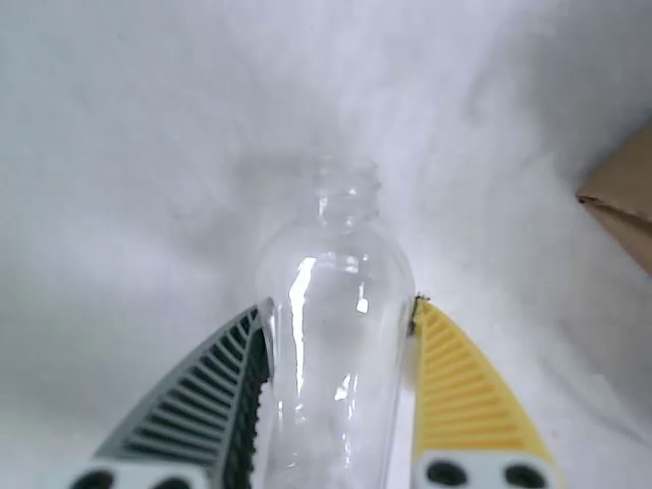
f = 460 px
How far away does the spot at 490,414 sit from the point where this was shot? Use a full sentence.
The z-distance from the camera to the spot at 490,414 is 87 mm.
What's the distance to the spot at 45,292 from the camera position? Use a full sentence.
The depth of the spot at 45,292 is 144 mm.
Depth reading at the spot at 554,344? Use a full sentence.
The z-distance from the camera to the spot at 554,344 is 150 mm.
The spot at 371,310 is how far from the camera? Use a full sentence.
The estimated depth of the spot at 371,310 from the camera is 126 mm.
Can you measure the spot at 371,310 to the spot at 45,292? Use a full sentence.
The direct distance between the spot at 371,310 and the spot at 45,292 works out to 101 mm.
